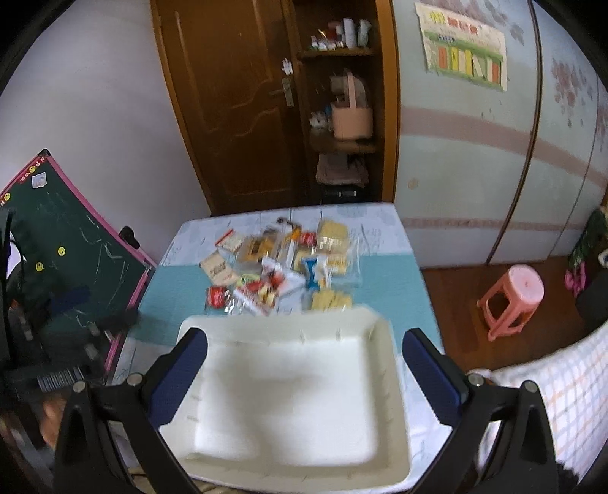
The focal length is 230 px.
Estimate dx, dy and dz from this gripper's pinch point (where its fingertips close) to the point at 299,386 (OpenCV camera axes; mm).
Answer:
(-9, 159, 197)

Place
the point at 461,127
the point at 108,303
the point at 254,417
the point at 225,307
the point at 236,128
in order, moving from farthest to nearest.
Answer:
the point at 236,128 > the point at 461,127 > the point at 108,303 > the point at 225,307 > the point at 254,417

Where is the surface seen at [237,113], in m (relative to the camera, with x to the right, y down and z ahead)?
(-0.438, -0.966, 1.255)

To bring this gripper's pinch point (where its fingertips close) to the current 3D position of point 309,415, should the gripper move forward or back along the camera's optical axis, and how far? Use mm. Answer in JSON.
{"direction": "forward", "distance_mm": 162}

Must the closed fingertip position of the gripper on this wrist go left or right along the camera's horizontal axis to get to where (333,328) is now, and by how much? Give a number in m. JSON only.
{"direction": "right", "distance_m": 0.043}

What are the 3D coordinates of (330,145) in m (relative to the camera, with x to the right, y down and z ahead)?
(0.113, -0.498, 0.910)

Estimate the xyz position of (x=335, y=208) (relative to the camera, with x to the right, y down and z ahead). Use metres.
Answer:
(0.086, -0.147, 0.635)

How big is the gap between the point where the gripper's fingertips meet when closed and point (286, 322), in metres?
0.220

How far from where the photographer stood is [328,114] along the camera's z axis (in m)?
1.153

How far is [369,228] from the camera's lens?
56.1 centimetres

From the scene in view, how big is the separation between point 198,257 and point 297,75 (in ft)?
3.972

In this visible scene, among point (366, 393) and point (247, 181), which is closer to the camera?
point (366, 393)

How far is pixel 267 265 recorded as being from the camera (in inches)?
17.45

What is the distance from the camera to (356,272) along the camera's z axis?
17.93 inches

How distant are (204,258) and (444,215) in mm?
1067

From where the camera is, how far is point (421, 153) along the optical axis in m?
0.781

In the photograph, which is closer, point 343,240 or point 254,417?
point 254,417

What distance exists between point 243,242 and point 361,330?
0.327 metres

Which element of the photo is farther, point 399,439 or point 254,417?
point 254,417

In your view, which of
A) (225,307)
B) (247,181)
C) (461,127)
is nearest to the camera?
(225,307)

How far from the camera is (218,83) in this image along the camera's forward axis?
108.4 cm

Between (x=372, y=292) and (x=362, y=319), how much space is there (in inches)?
4.27

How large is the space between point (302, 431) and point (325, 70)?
5.074 feet

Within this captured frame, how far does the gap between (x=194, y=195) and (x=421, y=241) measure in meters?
1.577

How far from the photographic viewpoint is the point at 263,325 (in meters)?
0.347

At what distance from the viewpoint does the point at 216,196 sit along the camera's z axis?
1748 mm

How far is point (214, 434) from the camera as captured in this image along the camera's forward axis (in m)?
0.274
